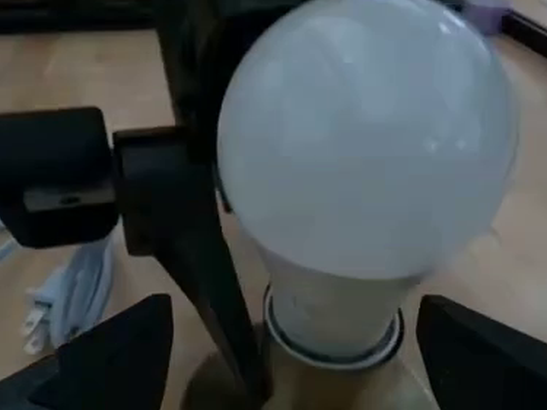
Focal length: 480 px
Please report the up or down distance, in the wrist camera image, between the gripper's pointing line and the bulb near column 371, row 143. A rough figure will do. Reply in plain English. Estimate: 0.04 meters up.
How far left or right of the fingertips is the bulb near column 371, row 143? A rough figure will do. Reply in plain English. Maybe 0.01 meters right.
